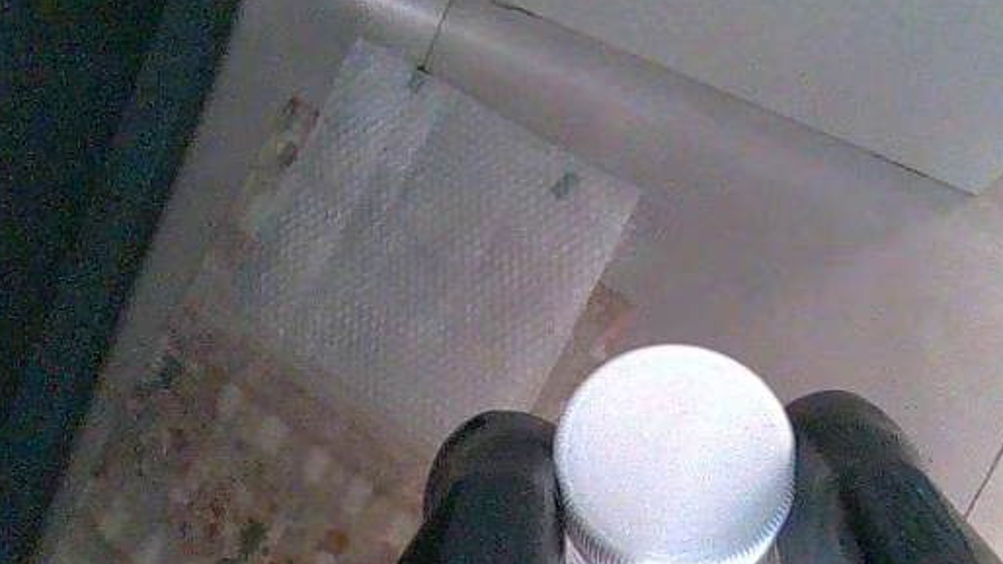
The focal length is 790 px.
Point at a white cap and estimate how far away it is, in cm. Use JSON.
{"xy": [676, 442], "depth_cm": 9.0}
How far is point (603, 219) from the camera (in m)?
0.679
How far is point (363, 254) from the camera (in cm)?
73.3
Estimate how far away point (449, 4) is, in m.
0.711
